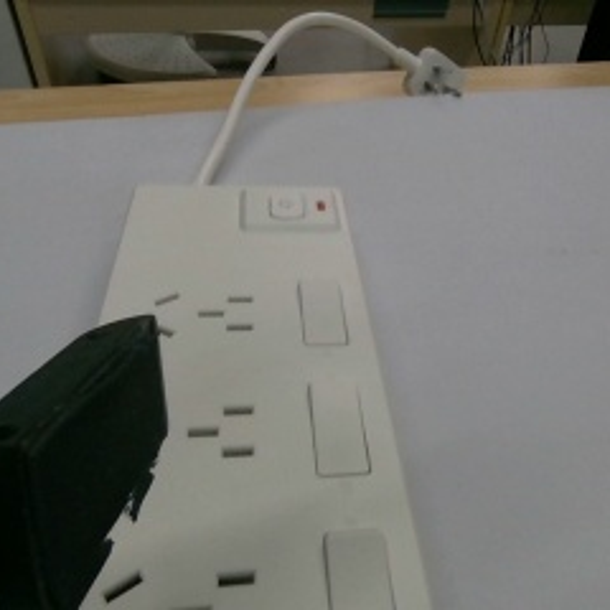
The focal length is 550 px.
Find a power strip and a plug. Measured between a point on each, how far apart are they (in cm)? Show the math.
Power strip: at (273, 527), depth ~ 12.9 cm
Plug: at (438, 77), depth ~ 38.9 cm
Gap across the image ~ 22.8 cm
Depth gap = 38.9 - 12.9 = 26.0 cm
Distance = sqrt(gap across the image**2 + depth gap**2) = sqrt(22.8**2 + 26.0**2) = 34.6 cm
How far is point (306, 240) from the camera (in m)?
0.209
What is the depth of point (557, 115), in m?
0.382
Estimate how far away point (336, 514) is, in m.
0.133
